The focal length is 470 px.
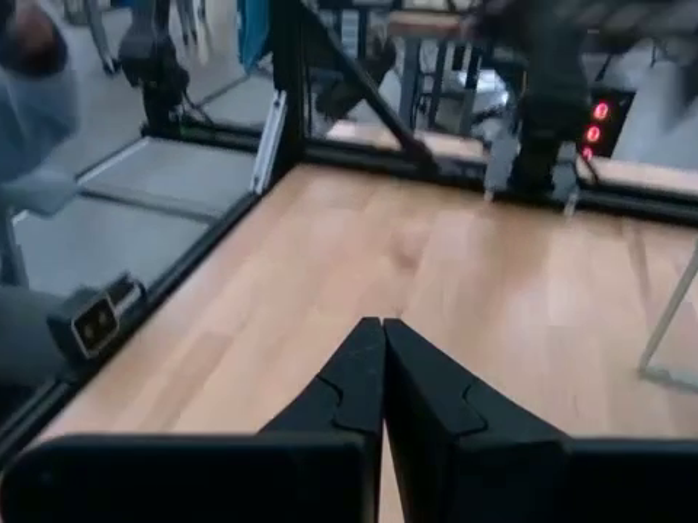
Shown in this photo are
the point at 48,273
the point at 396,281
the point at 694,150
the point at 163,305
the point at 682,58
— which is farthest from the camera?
the point at 694,150

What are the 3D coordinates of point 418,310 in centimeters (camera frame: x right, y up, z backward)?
(7.0, -5.0, -48.3)

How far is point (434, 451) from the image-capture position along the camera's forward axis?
6.6 centimetres

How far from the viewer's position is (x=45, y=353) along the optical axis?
1.796 ft

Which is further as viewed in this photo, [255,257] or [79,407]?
[255,257]

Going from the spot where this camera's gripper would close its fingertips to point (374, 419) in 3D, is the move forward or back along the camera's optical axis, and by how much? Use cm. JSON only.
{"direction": "back", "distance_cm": 4.7}

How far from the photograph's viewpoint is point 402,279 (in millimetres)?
521

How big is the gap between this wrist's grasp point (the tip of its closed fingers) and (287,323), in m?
0.362

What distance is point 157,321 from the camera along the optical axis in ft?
1.509

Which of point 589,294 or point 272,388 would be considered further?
point 589,294

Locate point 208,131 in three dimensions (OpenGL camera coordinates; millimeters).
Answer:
(-237, 220, -789)

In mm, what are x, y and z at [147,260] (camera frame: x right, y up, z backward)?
(-739, 3, -1712)

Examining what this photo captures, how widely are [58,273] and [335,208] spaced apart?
143.6 cm

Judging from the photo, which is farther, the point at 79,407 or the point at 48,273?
the point at 48,273

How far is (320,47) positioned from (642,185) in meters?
0.497

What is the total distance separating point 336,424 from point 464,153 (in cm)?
75.1

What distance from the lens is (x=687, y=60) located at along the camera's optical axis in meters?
0.300

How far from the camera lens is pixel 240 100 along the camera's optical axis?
3.146 meters

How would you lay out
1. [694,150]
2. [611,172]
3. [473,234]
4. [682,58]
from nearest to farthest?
[682,58] < [473,234] < [611,172] < [694,150]

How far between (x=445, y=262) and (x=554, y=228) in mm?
172

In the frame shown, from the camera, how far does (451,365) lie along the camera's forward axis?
0.080 metres

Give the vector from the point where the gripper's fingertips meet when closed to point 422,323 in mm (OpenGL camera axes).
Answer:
(64, -43, -358)

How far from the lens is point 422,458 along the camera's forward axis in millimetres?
72

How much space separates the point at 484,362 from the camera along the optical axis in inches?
16.97

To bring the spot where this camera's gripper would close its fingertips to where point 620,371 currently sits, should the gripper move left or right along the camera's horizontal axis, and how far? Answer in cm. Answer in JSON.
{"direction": "right", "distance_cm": 23.6}

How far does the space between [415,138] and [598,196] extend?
0.864 feet

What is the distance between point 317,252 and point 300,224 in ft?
0.209
